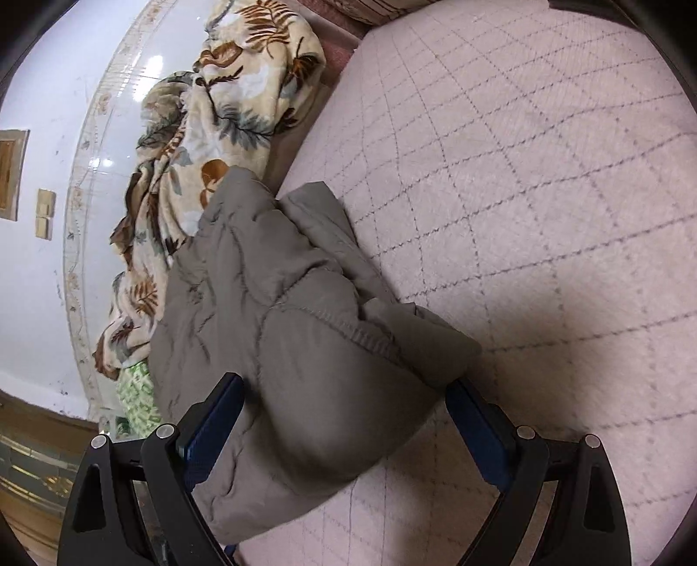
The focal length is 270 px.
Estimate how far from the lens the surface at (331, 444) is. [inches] It's 3.6 inches away.
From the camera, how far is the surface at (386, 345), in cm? About 9.4 centimetres from the camera.
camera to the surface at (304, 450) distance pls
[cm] 9.9 centimetres from the camera.
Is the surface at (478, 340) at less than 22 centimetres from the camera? Yes.
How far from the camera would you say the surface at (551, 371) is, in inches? 3.0 inches from the camera.
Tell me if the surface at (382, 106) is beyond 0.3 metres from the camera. No.
